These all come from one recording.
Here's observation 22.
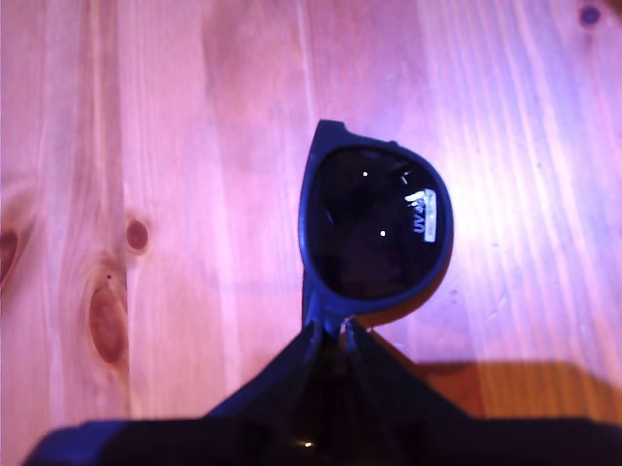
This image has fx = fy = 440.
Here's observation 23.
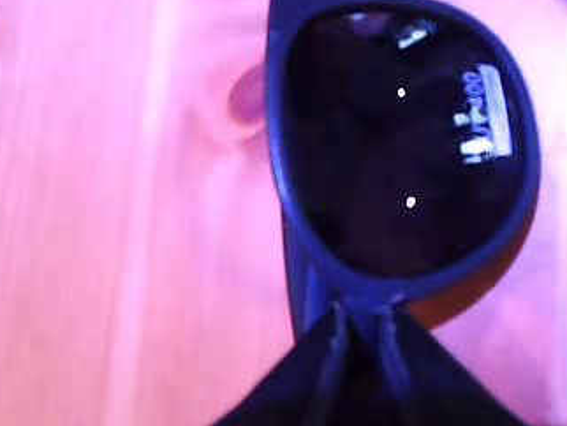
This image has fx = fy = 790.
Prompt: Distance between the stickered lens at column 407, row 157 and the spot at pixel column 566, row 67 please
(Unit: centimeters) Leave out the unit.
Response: 3.8

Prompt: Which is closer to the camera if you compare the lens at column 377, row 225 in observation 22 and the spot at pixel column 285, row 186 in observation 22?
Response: lens at column 377, row 225 in observation 22

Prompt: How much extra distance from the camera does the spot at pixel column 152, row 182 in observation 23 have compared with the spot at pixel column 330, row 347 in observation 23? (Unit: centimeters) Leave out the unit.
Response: 6.7

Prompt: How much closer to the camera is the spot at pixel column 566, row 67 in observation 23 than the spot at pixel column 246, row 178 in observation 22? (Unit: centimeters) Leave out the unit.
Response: 3.2

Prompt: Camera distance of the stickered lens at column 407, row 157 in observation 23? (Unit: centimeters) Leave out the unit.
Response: 13.9

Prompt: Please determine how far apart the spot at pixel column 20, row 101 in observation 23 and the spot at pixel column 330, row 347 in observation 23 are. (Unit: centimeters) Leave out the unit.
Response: 11.8

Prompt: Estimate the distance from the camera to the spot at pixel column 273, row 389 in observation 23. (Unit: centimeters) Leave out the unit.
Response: 10.3

